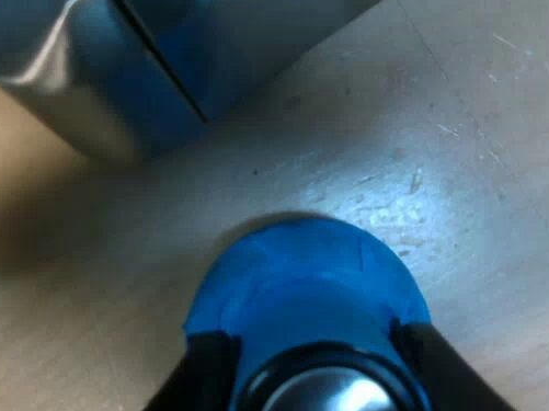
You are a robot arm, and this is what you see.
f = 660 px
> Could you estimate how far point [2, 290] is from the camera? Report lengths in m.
0.143
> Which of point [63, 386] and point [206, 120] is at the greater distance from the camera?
point [63, 386]
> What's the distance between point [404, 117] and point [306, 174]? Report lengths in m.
0.025
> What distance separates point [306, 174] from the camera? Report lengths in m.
0.146
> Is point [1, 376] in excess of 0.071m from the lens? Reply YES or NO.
YES.
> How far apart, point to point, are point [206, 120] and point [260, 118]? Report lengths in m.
0.023
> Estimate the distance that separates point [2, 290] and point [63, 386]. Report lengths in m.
0.024
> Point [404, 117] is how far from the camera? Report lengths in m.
0.147
